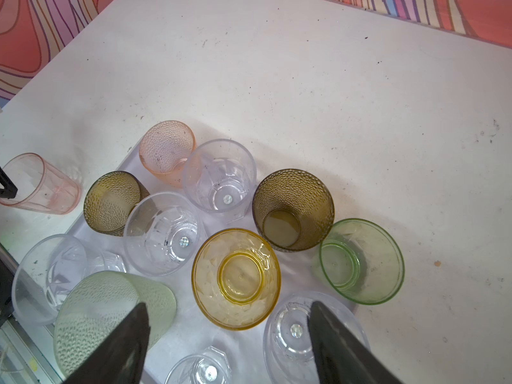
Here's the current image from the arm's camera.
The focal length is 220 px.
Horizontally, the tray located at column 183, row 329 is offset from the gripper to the left.
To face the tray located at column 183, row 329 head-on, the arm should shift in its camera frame down.
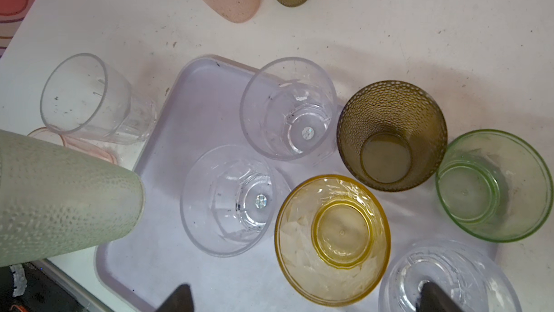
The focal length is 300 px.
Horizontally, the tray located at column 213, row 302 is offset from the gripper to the left.
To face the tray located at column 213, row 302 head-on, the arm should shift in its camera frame down.
